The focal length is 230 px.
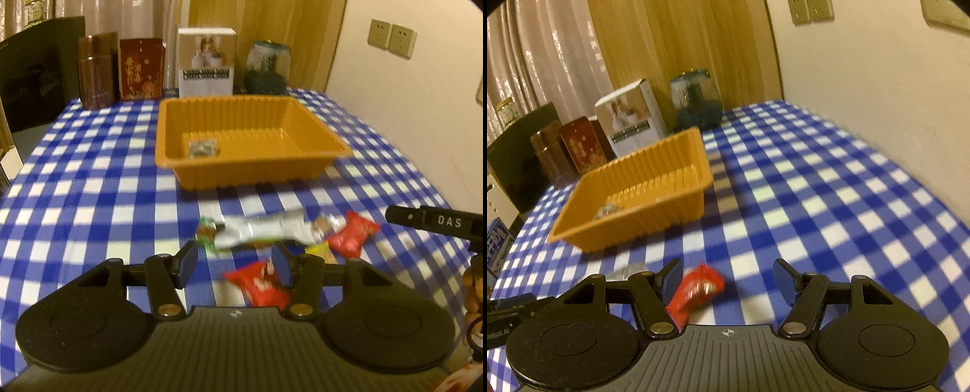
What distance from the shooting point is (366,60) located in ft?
1.721

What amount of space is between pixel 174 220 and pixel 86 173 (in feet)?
0.579

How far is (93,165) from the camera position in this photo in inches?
12.27

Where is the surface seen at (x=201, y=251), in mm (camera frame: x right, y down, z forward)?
(-36, 65, 234)

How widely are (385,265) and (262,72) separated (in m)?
0.528

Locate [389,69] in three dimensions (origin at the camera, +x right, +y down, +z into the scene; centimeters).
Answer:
(43.3, -34.3, 45.2)

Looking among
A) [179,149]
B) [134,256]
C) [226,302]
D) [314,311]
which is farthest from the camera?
[179,149]

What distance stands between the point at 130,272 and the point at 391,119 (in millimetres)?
673

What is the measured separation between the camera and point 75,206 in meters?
0.245

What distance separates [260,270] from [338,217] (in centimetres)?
15.6

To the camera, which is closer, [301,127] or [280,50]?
[301,127]

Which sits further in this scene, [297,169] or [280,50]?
[280,50]

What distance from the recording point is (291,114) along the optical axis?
0.432m

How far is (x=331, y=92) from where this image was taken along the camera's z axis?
2.360 feet

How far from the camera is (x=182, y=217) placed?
26.6cm

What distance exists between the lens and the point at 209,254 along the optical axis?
0.763 feet

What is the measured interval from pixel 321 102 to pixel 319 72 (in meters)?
0.148

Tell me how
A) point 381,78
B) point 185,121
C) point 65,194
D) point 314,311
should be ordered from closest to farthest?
point 314,311 < point 65,194 < point 185,121 < point 381,78

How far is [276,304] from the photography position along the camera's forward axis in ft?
0.570

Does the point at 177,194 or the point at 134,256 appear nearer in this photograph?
the point at 134,256

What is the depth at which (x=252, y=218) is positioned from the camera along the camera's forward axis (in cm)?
25.0

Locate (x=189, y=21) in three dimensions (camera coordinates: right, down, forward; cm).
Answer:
(-12.7, -46.4, 48.1)

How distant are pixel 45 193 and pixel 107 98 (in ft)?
1.044
